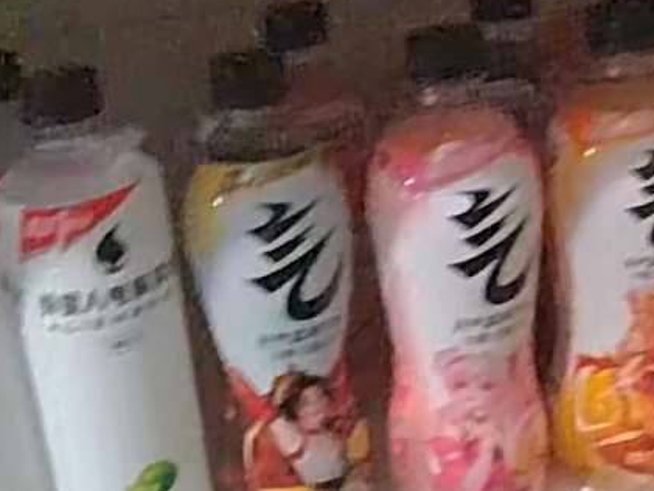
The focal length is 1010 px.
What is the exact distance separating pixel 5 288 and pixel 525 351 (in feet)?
0.703

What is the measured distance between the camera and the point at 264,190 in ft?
1.271

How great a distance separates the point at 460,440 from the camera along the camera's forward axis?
1.384ft

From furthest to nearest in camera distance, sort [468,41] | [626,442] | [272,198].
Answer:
[468,41], [626,442], [272,198]

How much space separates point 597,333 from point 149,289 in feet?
0.615

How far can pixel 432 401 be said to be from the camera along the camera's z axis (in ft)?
1.387

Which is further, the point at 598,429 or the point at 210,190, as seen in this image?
the point at 598,429

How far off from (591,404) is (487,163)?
0.123 meters

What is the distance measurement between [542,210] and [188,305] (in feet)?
0.492

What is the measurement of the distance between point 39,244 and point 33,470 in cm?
10.2

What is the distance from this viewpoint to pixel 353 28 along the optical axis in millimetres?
485

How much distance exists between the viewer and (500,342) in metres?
0.413

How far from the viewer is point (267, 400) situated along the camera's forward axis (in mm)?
416

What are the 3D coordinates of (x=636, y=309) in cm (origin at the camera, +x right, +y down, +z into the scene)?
(12.5, 2.6, 42.2)

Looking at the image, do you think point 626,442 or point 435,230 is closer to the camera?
point 435,230

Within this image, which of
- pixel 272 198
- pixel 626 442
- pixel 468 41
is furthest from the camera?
pixel 468 41

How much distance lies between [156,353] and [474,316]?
12.8 cm

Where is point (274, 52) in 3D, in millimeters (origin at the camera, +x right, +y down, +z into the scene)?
(-25, -92, 481)

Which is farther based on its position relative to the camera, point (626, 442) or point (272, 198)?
point (626, 442)

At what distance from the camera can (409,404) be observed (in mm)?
435

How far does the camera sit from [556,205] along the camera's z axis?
1.386ft

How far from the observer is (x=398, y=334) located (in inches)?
16.74

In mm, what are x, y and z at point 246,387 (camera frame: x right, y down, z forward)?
(-33, 59, 416)
